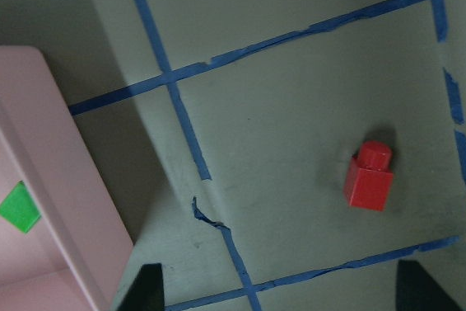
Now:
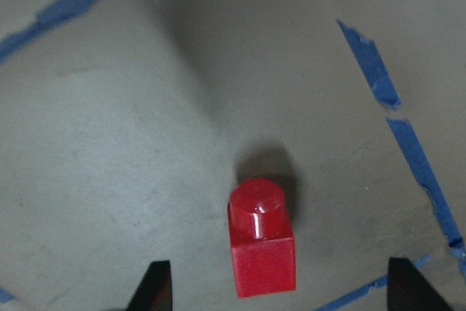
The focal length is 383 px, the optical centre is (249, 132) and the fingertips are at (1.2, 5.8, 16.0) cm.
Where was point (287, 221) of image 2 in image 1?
[388, 167]
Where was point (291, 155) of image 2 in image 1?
[396, 136]
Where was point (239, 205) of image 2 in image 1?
[367, 148]
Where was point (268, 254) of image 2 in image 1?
[376, 178]
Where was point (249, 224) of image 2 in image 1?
[369, 157]
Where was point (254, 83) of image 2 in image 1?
[391, 88]
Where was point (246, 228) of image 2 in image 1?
[366, 160]
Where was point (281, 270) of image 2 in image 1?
[379, 193]
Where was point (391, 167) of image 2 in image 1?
[449, 162]
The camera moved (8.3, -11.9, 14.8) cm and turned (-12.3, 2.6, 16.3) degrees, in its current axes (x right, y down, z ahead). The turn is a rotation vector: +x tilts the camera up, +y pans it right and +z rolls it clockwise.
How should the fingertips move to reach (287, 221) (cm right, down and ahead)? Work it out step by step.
In image 1: (388, 167)
Lens distortion: small
Corrected for the turn = (388, 167) rotated by (12.3, -2.6, -16.3) degrees = (363, 48)
Shift in y = 48 - 221 = -173 px
Pixels from centre = 48 - 132 = -84 px
Depth = (focal length * move down - pixels from centre * move ahead) / shift = (383 * (-11.9) - (-84) * 14.8) / (-173) = (-4557.7 - (-1243.2)) / (-173) = -3314.5 / (-173) = 19.2 cm
Right of the camera = (x - centre x) * depth / focal length = (287 - 249) * 19.2 / 383 = 1.9 cm
Down from the camera = (y - centre y) * depth / focal length = (221 - 132) * 19.2 / 383 = 4.5 cm
Offset = (right, down, depth) - fingertips = (1.9, 4.5, 19.2) - (1.2, 5.8, 16.0) = (0.7, -1.3, 3.2) cm
Between the fingers? no
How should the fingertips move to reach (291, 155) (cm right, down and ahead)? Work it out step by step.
In image 1: (396, 136)
Lens distortion: small
Corrected for the turn = (396, 136) rotated by (12.3, -2.6, -16.3) degrees = (364, 14)
Shift in y = 14 - 155 = -141 px
Pixels from centre = 14 - 132 = -118 px
Depth = (focal length * move down - pixels from centre * move ahead) / shift = (383 * (-11.9) - (-118) * 14.8) / (-141) = (-4557.7 - (-1746.4)) / (-141) = -2811.3 / (-141) = 19.9 cm
Right of the camera = (x - centre x) * depth / focal length = (291 - 249) * 19.9 / 383 = 2.2 cm
Down from the camera = (y - centre y) * depth / focal length = (155 - 132) * 19.9 / 383 = 1.2 cm
Offset = (right, down, depth) - fingertips = (2.2, 1.2, 19.9) - (1.2, 5.8, 16.0) = (1.0, -4.6, 3.9) cm
Between the fingers? no
